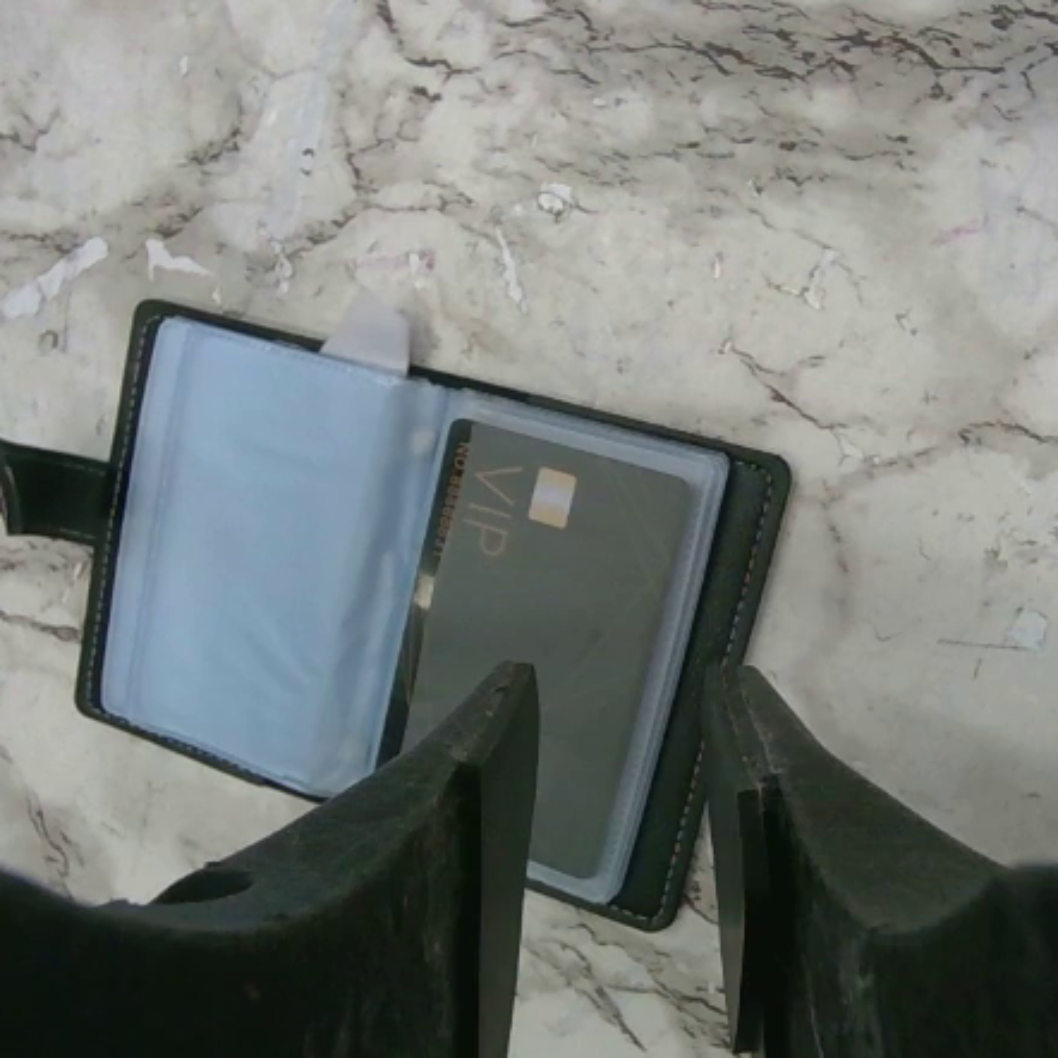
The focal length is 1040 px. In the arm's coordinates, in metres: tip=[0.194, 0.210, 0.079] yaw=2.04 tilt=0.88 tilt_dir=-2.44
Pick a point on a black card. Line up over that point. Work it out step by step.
Black card: pixel (554, 539)
Where the gripper would land: (715, 641)
Offset right in the image ~ -0.033 m
Offset up in the image ~ 0.020 m
Image right, in the arm's axes = (cos(yaw), sin(yaw)) = (cos(2.04), sin(2.04)) = (-0.452, 0.892)
Image up, in the arm's axes = (-sin(yaw), cos(yaw)) = (-0.892, -0.452)
Move = offset right * image right + offset up * image up = -0.033 * (-0.452, 0.892) + 0.020 * (-0.892, -0.452) = (-0.003, -0.038) m
Goal = tip + move = (0.194, 0.210) + (-0.003, -0.038) = (0.191, 0.172) m
Distance to move = sqrt((-0.003)**2 + (-0.038)**2) = 0.038 m
Already lined up (within 0.02 m)? 0.038 >= 0.02, so no
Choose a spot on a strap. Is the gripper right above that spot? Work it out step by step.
Strap: pixel (46, 484)
Where the gripper would land: (715, 641)
Offset right in the image ~ -0.151 m
Offset up in the image ~ 0.033 m
Image right, in the arm's axes = (cos(yaw), sin(yaw)) = (cos(2.04), sin(2.04)) = (-0.452, 0.892)
Image up, in the arm's axes = (-sin(yaw), cos(yaw)) = (-0.892, -0.452)
Move = offset right * image right + offset up * image up = -0.151 * (-0.452, 0.892) + 0.033 * (-0.892, -0.452) = (0.039, -0.150) m
Goal = tip + move = (0.194, 0.210) + (0.039, -0.150) = (0.233, 0.060) m
Distance to move = sqrt(0.039**2 + (-0.150)**2) = 0.155 m
Lined up (within 0.02 m)? 0.155 >= 0.02, so no
